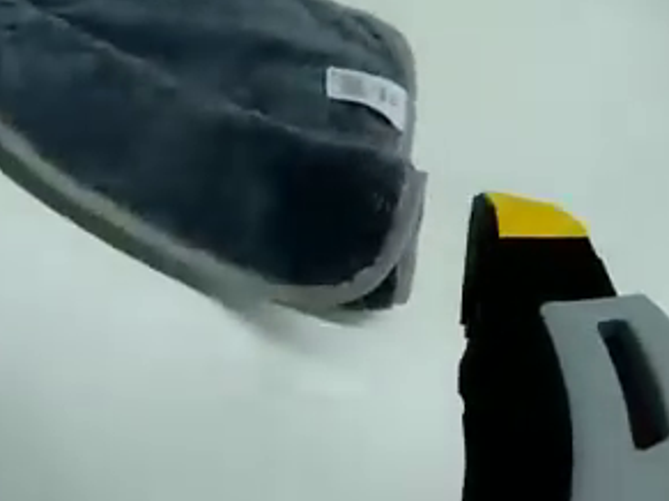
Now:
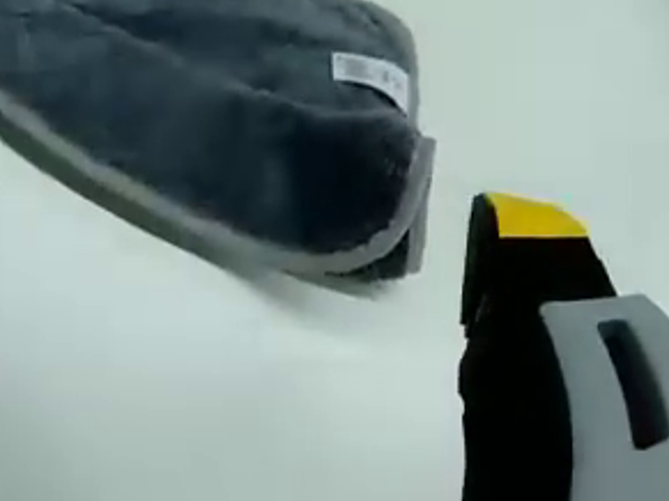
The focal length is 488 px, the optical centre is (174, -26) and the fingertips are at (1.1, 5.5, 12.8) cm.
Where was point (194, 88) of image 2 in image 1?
[183, 108]
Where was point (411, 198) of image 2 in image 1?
[399, 235]
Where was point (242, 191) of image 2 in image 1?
[229, 219]
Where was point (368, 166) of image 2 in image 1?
[361, 197]
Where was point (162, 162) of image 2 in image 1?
[147, 187]
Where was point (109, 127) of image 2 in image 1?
[94, 150]
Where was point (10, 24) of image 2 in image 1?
out of view
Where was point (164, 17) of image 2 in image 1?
[154, 31]
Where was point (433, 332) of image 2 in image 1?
[421, 360]
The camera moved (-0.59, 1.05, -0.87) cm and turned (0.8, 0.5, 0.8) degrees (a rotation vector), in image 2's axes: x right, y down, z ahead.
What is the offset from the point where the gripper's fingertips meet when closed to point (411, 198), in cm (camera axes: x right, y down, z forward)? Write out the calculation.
Same point in image 1: (399, 235)
Lens distortion: too large to triangulate
Depth by eye ≈ 12.9 cm
Right of the camera ≈ 7.5 cm
Down from the camera ≈ 7.1 cm
Offset = (right, down, depth) - fingertips = (7.5, 7.1, 12.9) - (1.1, 5.5, 12.8) = (6.4, 1.6, 0.1) cm
Is that point where the fingertips would close? no
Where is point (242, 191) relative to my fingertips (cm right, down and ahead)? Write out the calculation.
Same point in image 1: (229, 219)
Lens distortion: too large to triangulate
Depth by eye ≈ 17.6 cm
Right of the camera ≈ 2.7 cm
Down from the camera ≈ 8.5 cm
Offset = (right, down, depth) - fingertips = (2.7, 8.5, 17.6) - (1.1, 5.5, 12.8) = (1.6, 3.0, 4.8) cm
Is that point where the fingertips would close? no
